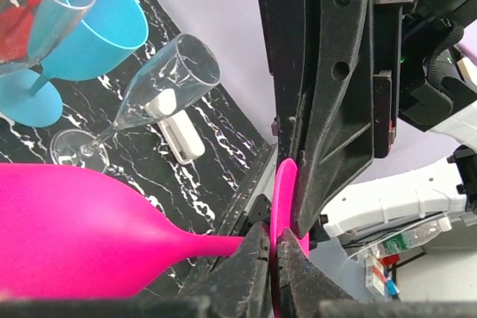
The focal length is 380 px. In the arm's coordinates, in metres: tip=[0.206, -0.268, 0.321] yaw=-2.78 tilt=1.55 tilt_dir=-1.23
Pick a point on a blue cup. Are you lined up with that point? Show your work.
Blue cup: at (71, 64)
Spot straight below the gripper: (216, 252)
Gap right in the image ≈ -0.059 m
Gap up in the image ≈ 0.217 m
Image right, in the arm's axes = (cos(yaw), sin(yaw)) = (cos(-2.78), sin(-2.78)) = (-0.935, -0.354)
Image up, in the arm's axes = (-sin(yaw), cos(yaw)) = (0.354, -0.935)
Move = gap right × image right + gap up × image up = -0.059 × (-0.935, -0.354) + 0.217 × (0.354, -0.935) = (0.132, -0.182) m
Target = tip + move = (0.206, -0.268) + (0.132, -0.182) = (0.338, -0.450) m
Distance to move = √(0.132² + (-0.182)²) = 0.225 m
Lined up (within 0.02 m)? 0.225 ≥ 0.02, so no
